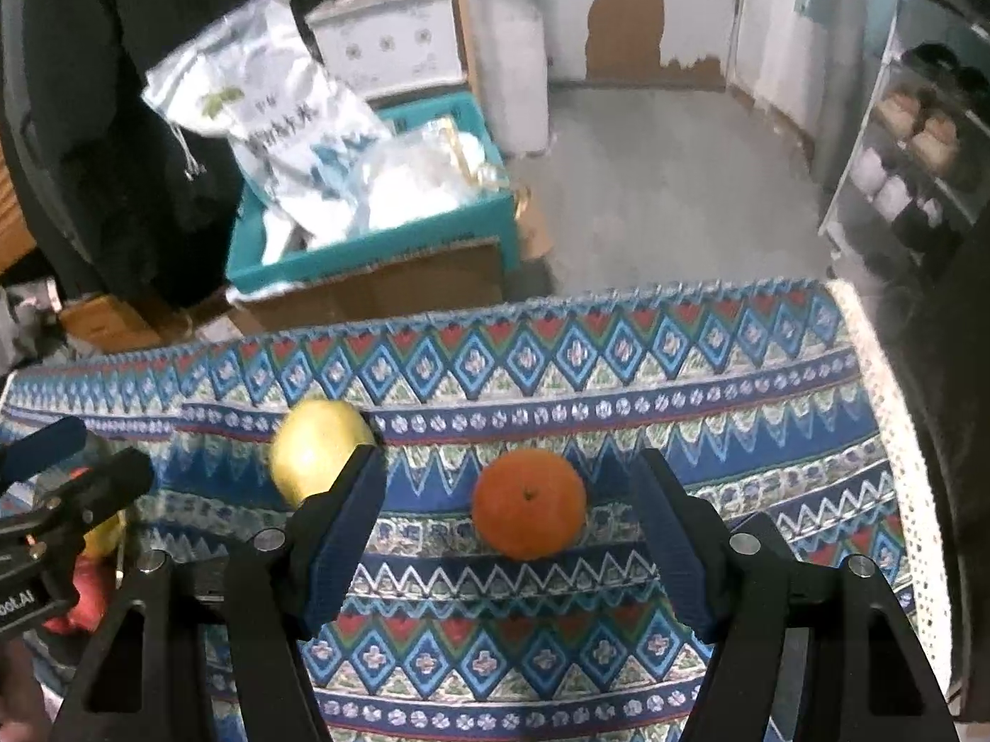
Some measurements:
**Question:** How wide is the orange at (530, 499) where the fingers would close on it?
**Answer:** 64 mm

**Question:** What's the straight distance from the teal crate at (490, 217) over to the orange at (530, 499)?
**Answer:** 330 mm

